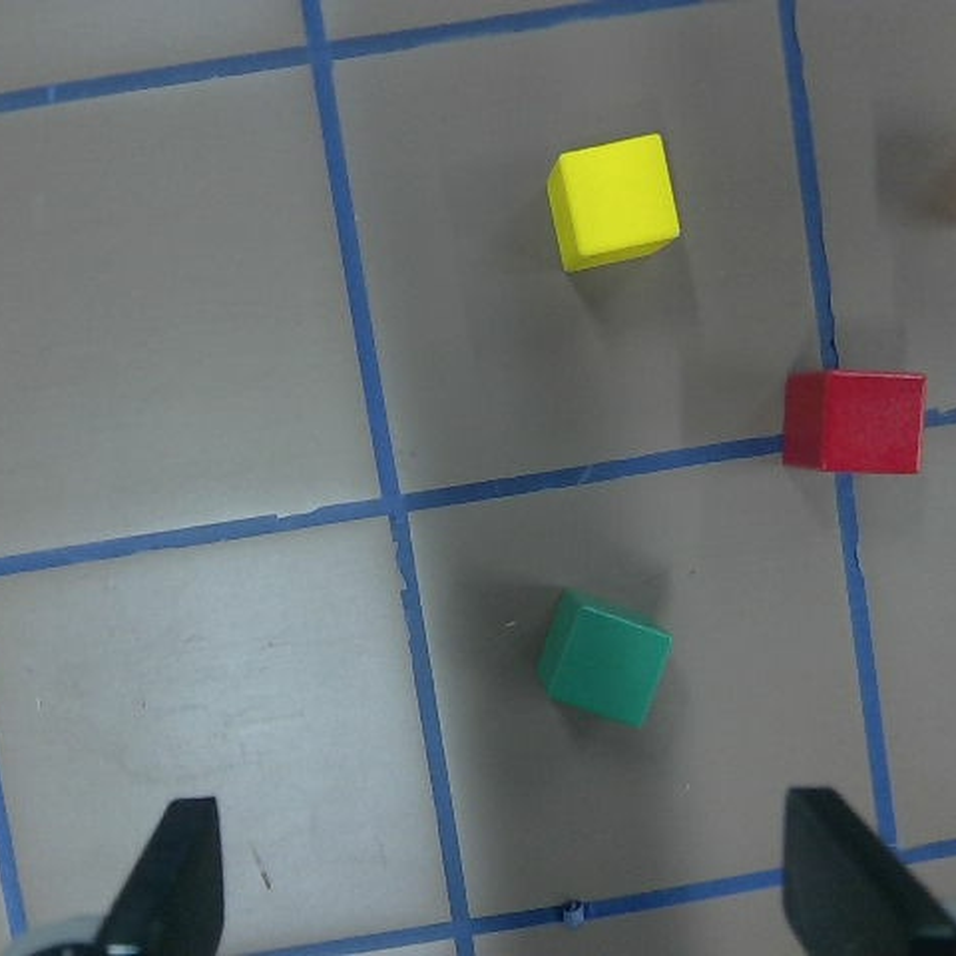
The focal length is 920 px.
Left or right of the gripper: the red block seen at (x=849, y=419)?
right
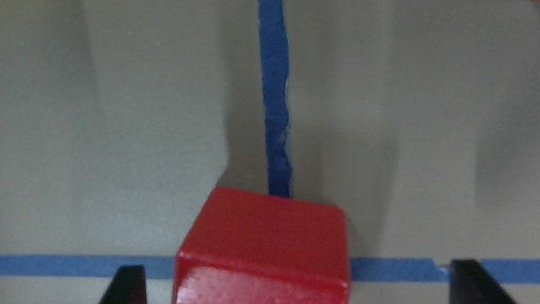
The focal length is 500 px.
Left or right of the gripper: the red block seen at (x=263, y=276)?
left
